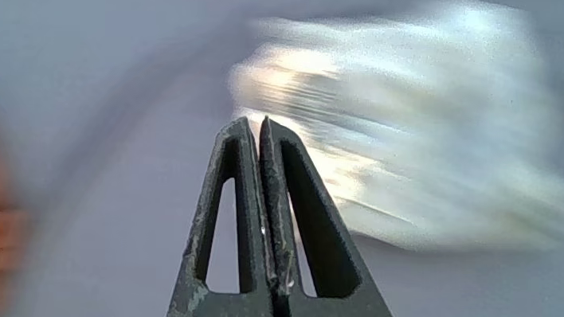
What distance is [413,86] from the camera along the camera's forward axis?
1.521ft

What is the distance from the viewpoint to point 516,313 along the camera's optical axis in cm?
48.3

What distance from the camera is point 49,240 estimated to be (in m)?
0.465

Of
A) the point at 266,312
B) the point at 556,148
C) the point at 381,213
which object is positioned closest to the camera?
the point at 266,312

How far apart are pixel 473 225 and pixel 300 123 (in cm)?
16.6

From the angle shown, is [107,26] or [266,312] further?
[107,26]

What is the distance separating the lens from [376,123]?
0.461m

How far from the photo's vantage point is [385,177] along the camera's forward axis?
447 millimetres

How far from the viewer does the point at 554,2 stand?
0.664m

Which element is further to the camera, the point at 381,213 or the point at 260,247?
the point at 381,213

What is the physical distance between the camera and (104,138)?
51.6 cm

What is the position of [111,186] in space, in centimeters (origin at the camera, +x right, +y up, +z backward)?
(-17.2, -2.9, -49.5)

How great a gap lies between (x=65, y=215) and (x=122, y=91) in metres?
0.150

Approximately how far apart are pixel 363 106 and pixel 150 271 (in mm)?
247

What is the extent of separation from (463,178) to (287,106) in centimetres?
16.7

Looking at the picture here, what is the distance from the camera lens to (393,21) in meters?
0.620

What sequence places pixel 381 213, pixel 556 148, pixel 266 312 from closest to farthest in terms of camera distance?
pixel 266 312 → pixel 381 213 → pixel 556 148

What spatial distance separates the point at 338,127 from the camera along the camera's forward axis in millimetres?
467

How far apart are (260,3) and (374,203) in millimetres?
301

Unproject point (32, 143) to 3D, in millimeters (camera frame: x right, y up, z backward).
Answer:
(-262, 15, -503)

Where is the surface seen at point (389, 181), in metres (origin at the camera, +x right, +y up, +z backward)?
(0.088, -0.019, -0.446)

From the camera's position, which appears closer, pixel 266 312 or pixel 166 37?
pixel 266 312

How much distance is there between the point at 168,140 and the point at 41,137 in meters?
0.136
